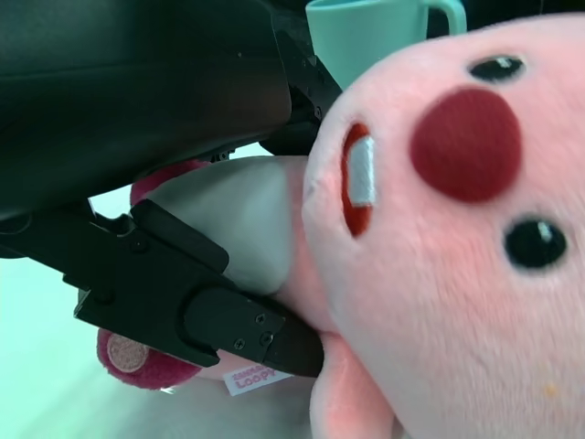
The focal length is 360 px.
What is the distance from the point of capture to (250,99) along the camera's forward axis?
0.080 m

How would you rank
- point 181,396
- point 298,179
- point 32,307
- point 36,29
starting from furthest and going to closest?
point 32,307 → point 181,396 → point 298,179 → point 36,29

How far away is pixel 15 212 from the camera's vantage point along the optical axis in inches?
2.38

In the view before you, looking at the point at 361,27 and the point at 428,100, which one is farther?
the point at 361,27

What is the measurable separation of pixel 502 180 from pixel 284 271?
0.185 ft

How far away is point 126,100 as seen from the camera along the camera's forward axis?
62 millimetres

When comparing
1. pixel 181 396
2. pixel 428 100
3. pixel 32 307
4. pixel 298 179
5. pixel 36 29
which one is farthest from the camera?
pixel 32 307

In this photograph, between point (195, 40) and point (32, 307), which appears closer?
point (195, 40)

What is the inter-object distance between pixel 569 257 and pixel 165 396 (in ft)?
0.458

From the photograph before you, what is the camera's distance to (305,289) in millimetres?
98

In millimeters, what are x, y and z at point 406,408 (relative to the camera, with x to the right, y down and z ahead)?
(22, 38, 73)

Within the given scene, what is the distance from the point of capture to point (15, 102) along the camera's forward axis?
0.170 feet

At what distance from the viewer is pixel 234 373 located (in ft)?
0.397

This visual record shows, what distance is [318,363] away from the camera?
10.3cm

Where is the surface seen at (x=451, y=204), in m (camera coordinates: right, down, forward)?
(0.029, -0.003, 0.068)

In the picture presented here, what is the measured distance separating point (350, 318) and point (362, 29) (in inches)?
8.29

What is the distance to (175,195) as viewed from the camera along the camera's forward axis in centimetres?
10.0

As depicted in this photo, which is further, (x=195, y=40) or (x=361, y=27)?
(x=361, y=27)

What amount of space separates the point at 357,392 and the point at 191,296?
0.049 m

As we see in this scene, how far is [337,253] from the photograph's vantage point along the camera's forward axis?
8.0 cm

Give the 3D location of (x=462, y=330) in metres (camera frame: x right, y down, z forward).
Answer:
(0.029, 0.020, 0.064)

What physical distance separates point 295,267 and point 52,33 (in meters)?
0.070
